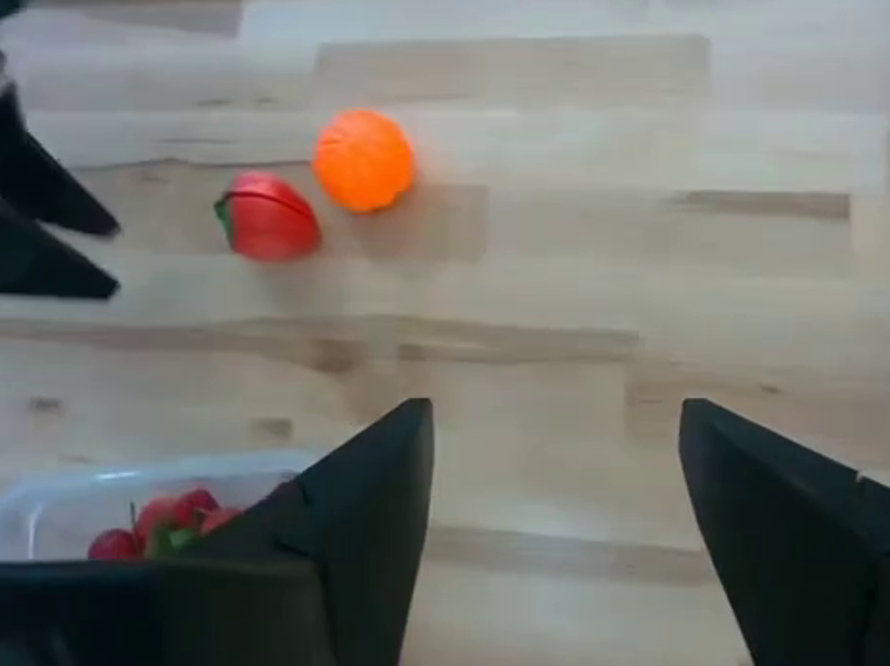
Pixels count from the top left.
[INFO] the red fruit at pixel <196, 504> alignment move from the gripper's centerline: left: 17 centimeters, then down: 14 centimeters
[INFO] approach-axis distance from the gripper tips to the red fruit at pixel <196, 504>: 16 centimeters
